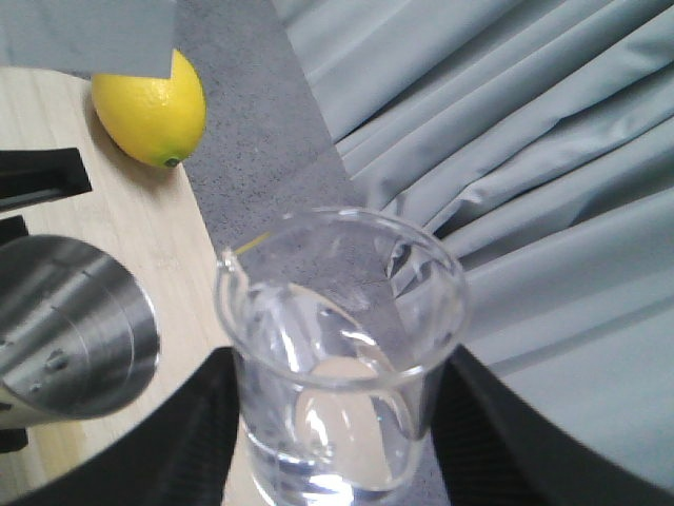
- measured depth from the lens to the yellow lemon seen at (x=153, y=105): 0.295 metres
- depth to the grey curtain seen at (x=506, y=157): 0.575 metres
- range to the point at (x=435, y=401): 0.110 metres
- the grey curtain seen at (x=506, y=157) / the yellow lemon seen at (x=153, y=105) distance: 0.404 metres
